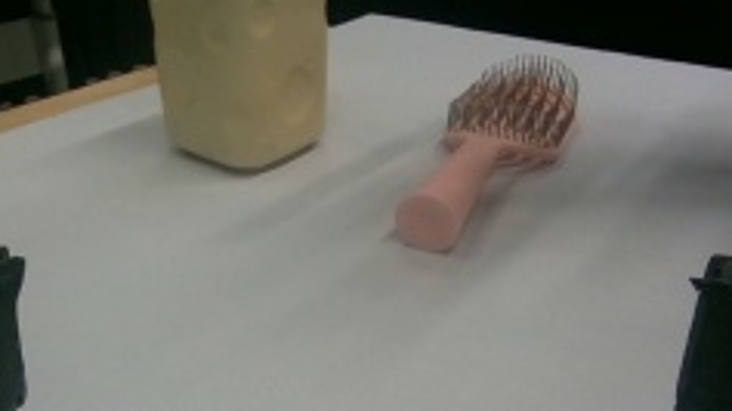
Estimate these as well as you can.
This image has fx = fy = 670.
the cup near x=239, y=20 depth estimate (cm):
34.4
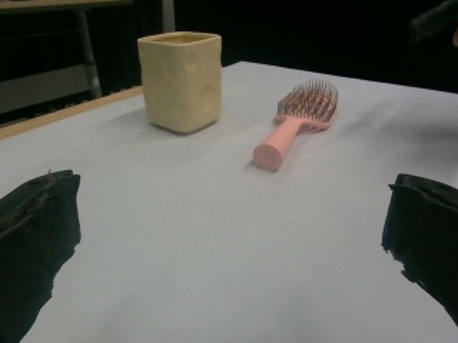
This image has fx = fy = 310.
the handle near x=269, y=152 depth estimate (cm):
30.8
